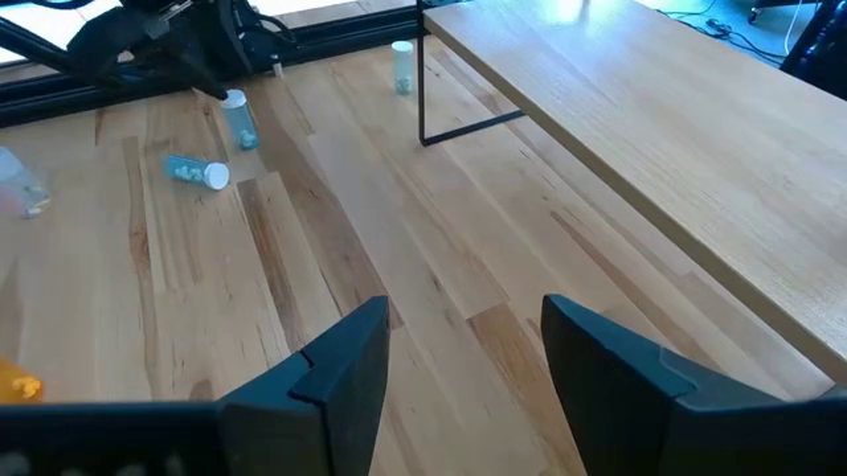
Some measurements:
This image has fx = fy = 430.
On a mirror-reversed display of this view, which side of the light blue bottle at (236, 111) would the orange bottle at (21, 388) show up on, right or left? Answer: Right.
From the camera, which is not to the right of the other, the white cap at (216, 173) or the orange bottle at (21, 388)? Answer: The orange bottle.
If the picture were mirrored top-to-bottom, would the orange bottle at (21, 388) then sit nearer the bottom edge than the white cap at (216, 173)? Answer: No.
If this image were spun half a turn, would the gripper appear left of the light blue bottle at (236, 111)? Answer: Yes.
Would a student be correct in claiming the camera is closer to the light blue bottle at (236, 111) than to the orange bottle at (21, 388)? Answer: No.
